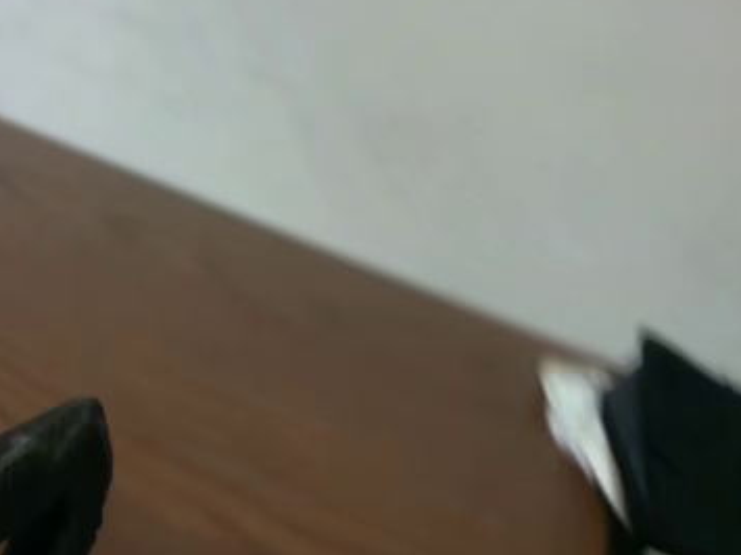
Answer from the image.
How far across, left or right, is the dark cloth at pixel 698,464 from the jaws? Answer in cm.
Right 15.5 cm.
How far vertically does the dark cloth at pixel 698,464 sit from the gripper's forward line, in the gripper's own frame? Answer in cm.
Down 24.0 cm.
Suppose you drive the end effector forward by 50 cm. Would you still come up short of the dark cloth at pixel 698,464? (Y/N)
N.
